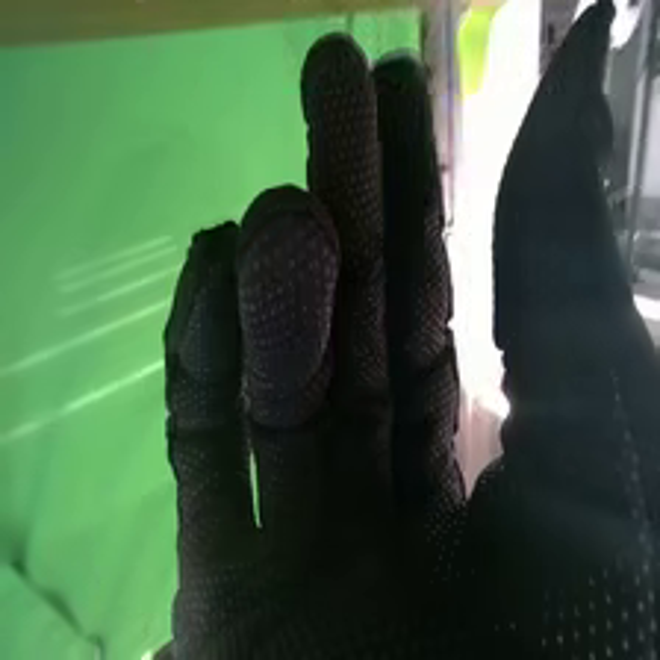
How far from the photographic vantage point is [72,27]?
26.8 cm
